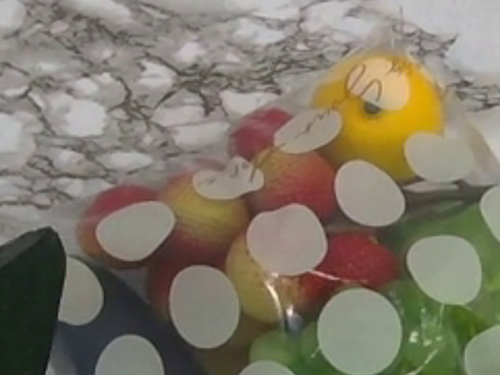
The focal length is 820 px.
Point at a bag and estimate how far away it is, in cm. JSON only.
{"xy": [301, 336], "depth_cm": 27.7}
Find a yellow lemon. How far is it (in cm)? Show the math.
Position in the image: (384, 98)
Edge pixels: (323, 80), (410, 133)
Size in pixels = √((410 - 323)² + (133 - 80)²) = 102 px
Real size ≈ 4.6 cm
Depth = focal length · real size / size in pixels = 820 · 4.6 / 102 = 37.0 cm
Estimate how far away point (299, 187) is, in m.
0.308
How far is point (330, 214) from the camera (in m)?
0.302
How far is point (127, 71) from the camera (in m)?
0.428
